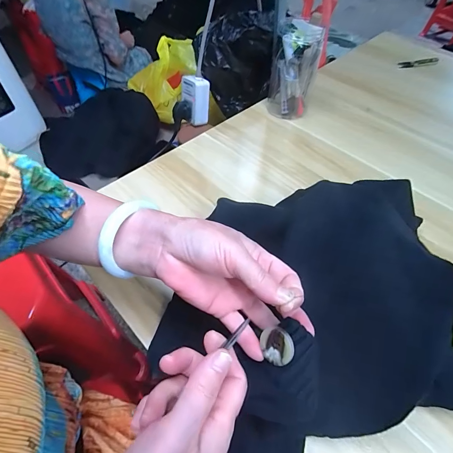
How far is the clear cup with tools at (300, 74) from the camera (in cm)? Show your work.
Edges: (304, 18), (280, 118)
Real size ≈ 19.3 cm
Apparent size = sqrt((304 - 280)^2 + (118 - 18)^2) = 103 px
Focal length ≈ 300 px
Distance from the camera = focal length * real size / apparent size = 300 * 19.3 / 103 = 56.2 cm
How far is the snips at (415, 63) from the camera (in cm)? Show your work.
Edges: (398, 66), (438, 60)
Real size ≈ 10.2 cm
Apparent size = sqrt((438 - 398)^2 + (66 - 60)^2) = 40 px
Distance from the camera = focal length * real size / apparent size = 300 * 10.2 / 40 = 76.5 cm
